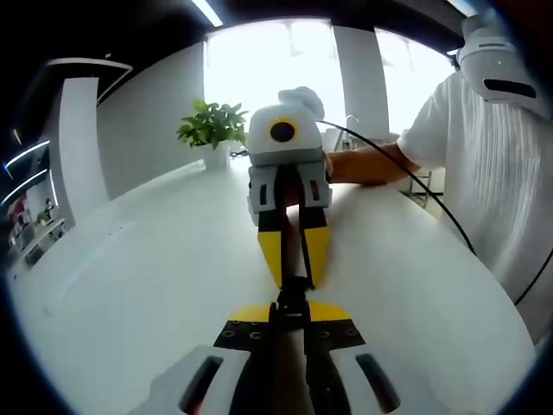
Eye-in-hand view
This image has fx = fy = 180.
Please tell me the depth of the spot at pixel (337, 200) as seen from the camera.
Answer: Looks like 31.7 centimetres.
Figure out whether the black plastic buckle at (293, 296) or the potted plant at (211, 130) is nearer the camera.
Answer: Looks like the black plastic buckle.
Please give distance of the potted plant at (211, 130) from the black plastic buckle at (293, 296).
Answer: It comes to 78.3 centimetres.
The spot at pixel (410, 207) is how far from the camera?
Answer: Roughly 26.6 centimetres.
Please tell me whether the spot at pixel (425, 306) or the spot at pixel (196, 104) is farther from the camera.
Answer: The spot at pixel (196, 104) is further away.
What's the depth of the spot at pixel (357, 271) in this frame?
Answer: It's about 15.8 centimetres away.
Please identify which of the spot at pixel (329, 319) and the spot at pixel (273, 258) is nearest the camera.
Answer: The spot at pixel (329, 319), by the look of it.
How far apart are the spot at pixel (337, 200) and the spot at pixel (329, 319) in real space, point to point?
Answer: Around 26.0 centimetres.
